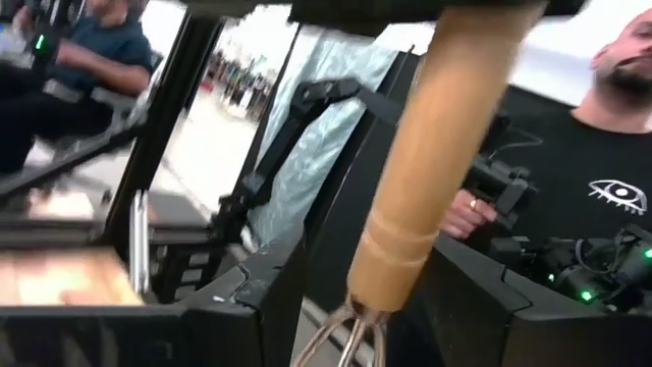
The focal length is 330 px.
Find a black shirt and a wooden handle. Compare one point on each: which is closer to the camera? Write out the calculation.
Black shirt: at (602, 162), depth ≈ 65.1 cm
Wooden handle: at (423, 174), depth ≈ 7.0 cm
Depths: 7.0 < 65.1
Answer: wooden handle
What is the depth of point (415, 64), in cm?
197.4
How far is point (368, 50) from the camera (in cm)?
216.5
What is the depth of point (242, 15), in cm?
7.0
